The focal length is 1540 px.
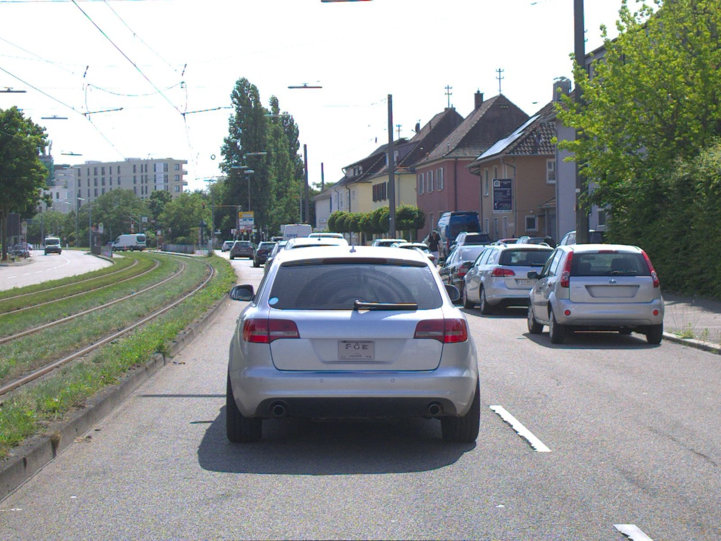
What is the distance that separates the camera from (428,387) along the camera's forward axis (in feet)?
33.3

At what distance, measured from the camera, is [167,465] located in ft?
34.3

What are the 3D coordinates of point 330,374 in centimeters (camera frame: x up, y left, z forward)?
(-68, 20, 1018)

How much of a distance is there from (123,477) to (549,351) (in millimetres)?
12053

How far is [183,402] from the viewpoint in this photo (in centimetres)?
1460

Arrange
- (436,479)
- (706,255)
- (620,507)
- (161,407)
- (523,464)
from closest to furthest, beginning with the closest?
(620,507), (436,479), (523,464), (161,407), (706,255)

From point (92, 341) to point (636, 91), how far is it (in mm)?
24095

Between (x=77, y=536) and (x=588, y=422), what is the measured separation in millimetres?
6145

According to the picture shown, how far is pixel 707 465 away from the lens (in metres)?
10.7

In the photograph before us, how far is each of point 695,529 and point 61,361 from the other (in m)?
10.8

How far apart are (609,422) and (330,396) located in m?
3.82

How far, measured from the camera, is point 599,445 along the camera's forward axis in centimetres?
1163

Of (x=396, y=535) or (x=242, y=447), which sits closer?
(x=396, y=535)

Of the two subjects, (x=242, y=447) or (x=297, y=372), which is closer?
(x=297, y=372)

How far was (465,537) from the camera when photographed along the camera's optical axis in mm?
8070

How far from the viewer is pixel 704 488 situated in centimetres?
975

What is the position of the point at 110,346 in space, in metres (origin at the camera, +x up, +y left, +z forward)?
(-0.98, 3.23, 19.92)

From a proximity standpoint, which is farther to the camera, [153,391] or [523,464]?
[153,391]

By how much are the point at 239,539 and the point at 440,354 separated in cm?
271

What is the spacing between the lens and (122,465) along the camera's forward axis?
10470mm

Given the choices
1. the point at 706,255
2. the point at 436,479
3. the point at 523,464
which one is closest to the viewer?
the point at 436,479

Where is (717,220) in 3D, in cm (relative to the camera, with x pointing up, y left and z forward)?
(112, -797, 3458)

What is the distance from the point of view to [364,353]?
1036 cm
